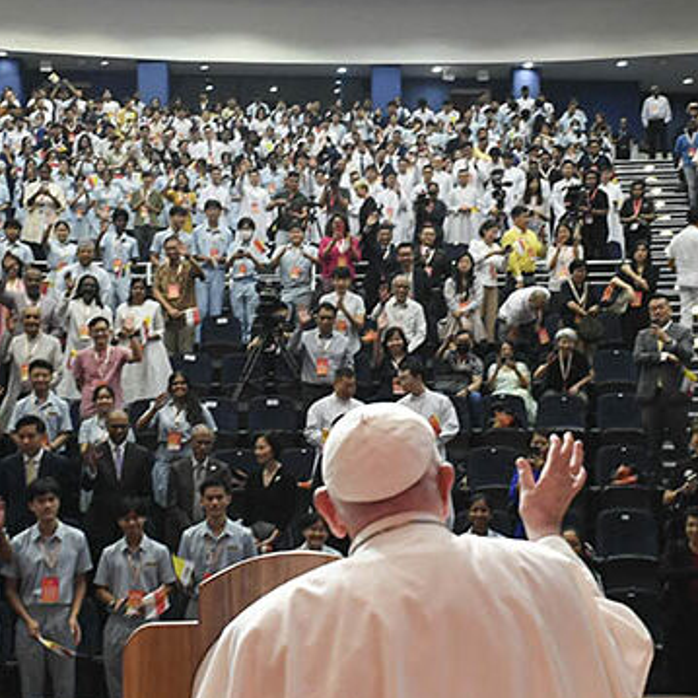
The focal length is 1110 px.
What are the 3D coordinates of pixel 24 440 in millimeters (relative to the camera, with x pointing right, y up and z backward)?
(-2036, -576, -7011)

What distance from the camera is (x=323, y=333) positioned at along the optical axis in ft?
30.3

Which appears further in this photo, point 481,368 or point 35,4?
point 35,4

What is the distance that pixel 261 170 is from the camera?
15.3 metres

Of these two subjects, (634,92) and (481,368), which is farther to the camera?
(634,92)

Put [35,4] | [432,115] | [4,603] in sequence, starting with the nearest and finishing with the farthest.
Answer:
[4,603], [432,115], [35,4]

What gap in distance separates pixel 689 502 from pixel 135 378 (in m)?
4.40

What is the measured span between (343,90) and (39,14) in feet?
21.4

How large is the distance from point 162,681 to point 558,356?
6.73 meters

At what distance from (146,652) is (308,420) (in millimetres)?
5724

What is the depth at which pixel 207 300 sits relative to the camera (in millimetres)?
11146

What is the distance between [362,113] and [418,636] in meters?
17.9

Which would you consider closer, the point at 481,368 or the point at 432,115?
the point at 481,368

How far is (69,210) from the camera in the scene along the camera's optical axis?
1284 centimetres

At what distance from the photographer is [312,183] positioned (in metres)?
15.0

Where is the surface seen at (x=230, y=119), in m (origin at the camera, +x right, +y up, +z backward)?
(-1.92, 3.71, -18.29)

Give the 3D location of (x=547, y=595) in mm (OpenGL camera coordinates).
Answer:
(288, -359, -1593)

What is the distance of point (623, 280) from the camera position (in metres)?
10.1

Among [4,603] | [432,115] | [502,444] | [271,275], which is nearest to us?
[4,603]

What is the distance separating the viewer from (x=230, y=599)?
2.34 meters

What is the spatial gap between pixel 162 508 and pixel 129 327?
214 cm

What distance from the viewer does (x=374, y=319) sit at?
31.9 ft

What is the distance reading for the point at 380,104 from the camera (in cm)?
2342
